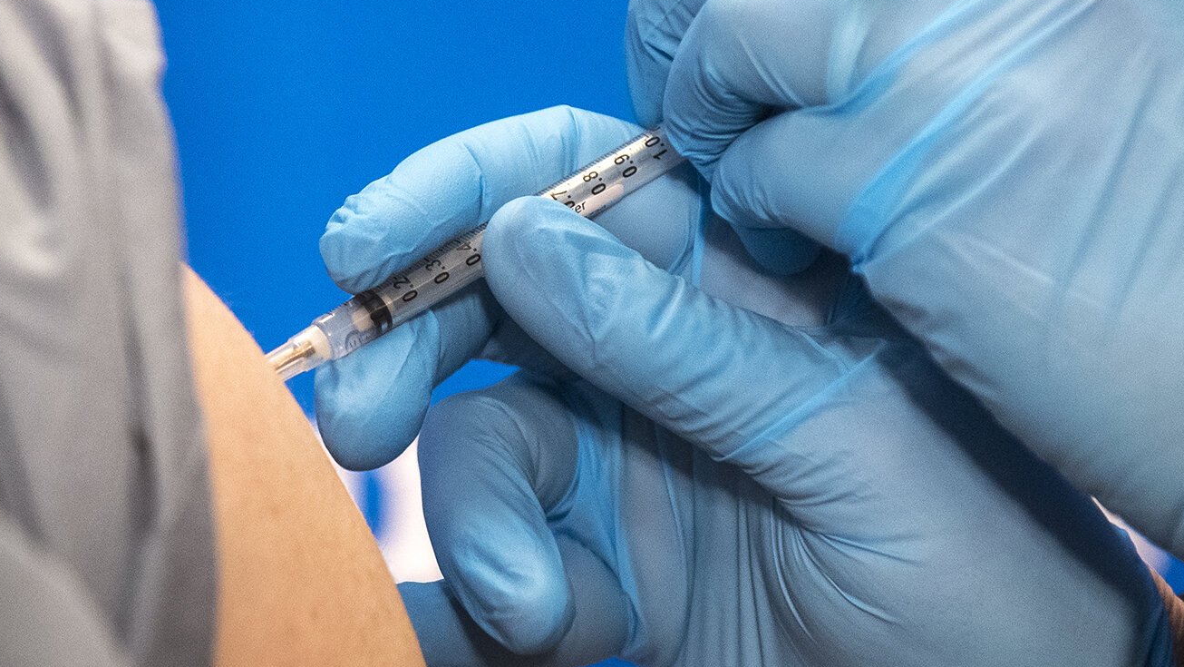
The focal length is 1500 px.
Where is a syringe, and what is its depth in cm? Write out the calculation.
Pixel: (462, 259)
Opposite edges: (274, 367), (668, 143)
Size in pixels = √((668 - 274)² + (367 - 143)²) = 453 px
True size ≈ 7.2 cm
Depth = focal length × true size / size in pixels = 1500 × 7.2 / 453 = 23.8 cm
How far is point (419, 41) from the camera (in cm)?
32.2
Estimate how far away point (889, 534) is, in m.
0.216
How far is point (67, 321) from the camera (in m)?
0.128
